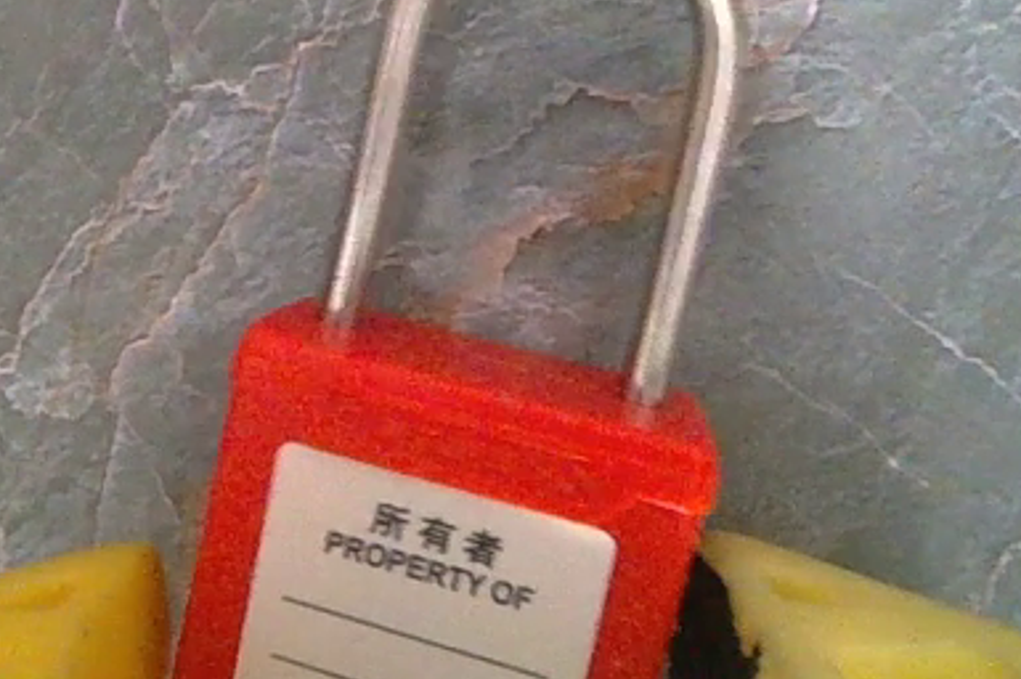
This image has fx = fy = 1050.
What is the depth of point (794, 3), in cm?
9.2
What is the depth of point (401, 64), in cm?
9.1
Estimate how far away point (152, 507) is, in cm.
10.7
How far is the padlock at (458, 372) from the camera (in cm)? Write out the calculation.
True size ≈ 3.7 cm
Endpoints: (253, 329), (708, 425)
Apparent size = √((708 - 253)² + (425 - 329)²) = 465 px
Distance = focal length × true size / apparent size = 1050 × 3.7 / 465 = 8.4 cm
